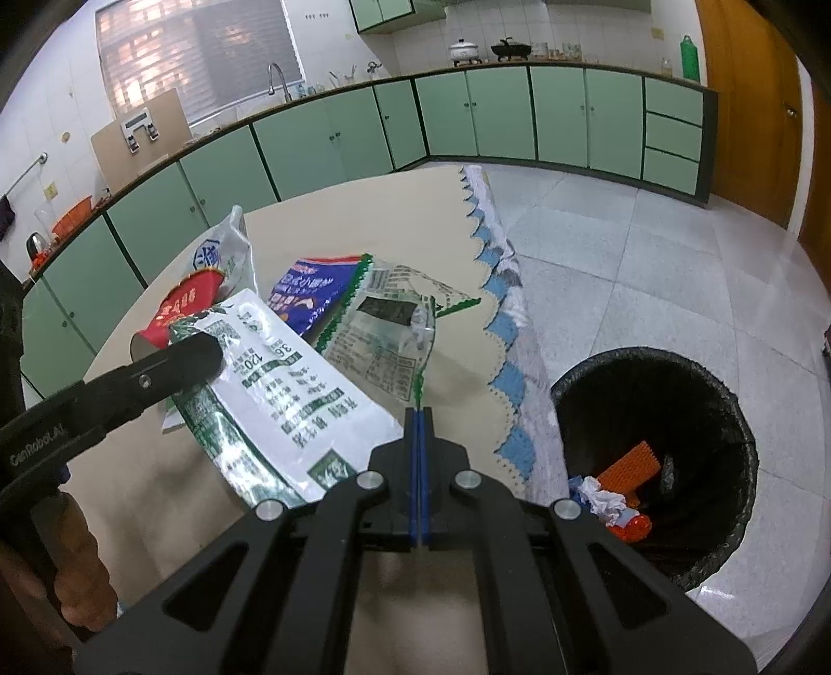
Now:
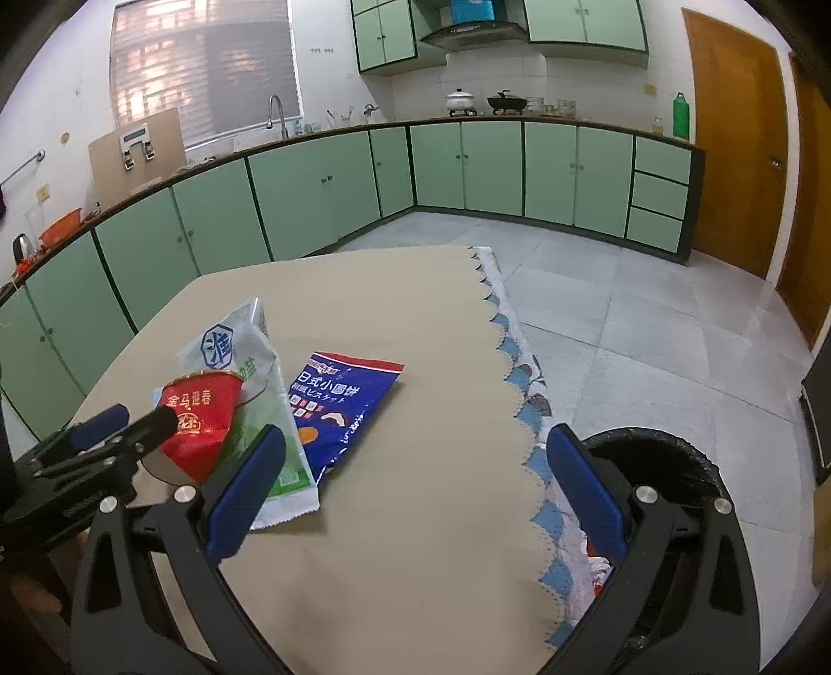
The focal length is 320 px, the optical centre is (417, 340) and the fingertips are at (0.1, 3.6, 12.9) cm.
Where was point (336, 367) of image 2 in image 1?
[316, 267]
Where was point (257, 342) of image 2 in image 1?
[236, 239]
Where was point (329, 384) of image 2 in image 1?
[307, 281]
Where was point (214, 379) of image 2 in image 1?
[199, 277]
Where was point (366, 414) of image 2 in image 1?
[334, 297]
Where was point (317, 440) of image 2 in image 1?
[286, 321]
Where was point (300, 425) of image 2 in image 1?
[276, 314]
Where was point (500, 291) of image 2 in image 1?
[483, 195]
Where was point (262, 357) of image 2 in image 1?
[239, 251]
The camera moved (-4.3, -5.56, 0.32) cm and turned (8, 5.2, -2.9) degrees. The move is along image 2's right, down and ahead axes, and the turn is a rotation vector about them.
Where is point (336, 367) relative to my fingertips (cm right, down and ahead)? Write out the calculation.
Match in image 1: (316, 267)
Lens distortion: too large to triangulate
Depth by eye ≈ 26.1 cm
Right of the camera ≈ -6.8 cm
Down from the camera ≈ 2.3 cm
From the fingertips = (right, down, depth) - fingertips = (-6.8, 2.3, 26.1) - (0.1, 3.6, 12.9) = (-6.9, -1.3, 13.2) cm
Between the fingers? no
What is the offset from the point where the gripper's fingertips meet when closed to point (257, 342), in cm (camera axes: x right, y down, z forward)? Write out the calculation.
Match in image 1: (236, 239)
Lens distortion: too large to triangulate
Depth by eye ≈ 19.4 cm
Right of the camera ≈ -10.7 cm
Down from the camera ≈ 0.2 cm
From the fingertips = (right, down, depth) - fingertips = (-10.7, 0.2, 19.4) - (0.1, 3.6, 12.9) = (-10.8, -3.4, 6.5) cm
Between the fingers? no
